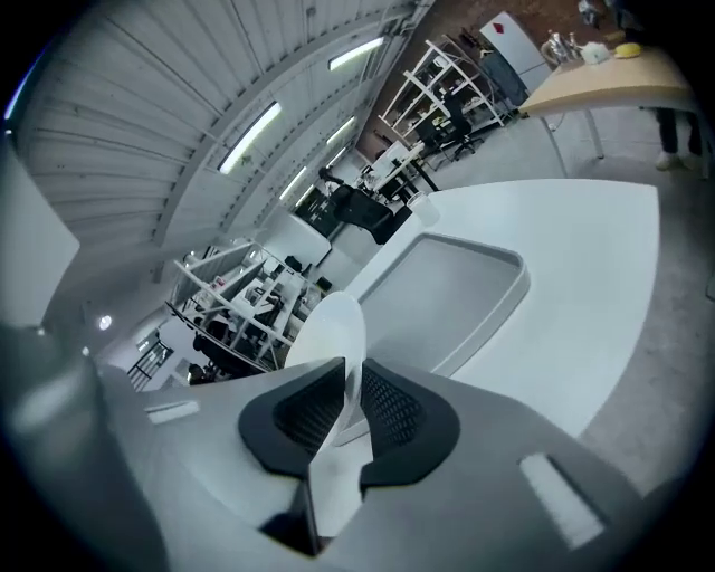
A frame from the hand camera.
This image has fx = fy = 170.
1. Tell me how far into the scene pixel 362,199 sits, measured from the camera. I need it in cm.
153.4 centimeters.
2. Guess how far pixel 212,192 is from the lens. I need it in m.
1.941 meters.
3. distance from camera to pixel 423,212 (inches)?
13.9 inches.
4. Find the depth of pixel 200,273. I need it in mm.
1452 millimeters.
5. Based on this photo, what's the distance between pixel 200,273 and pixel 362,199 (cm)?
190.0 centimeters.
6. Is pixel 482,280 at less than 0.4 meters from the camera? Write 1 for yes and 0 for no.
1
